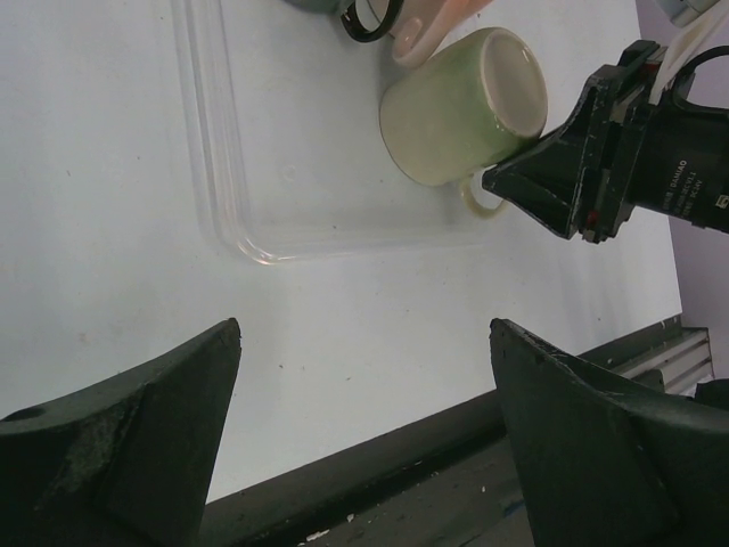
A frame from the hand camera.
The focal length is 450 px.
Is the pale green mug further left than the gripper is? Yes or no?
No
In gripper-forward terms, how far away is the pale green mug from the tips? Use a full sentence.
Only counting the approach direction, the pale green mug is forward of the fingertip plane by 0.183 m.
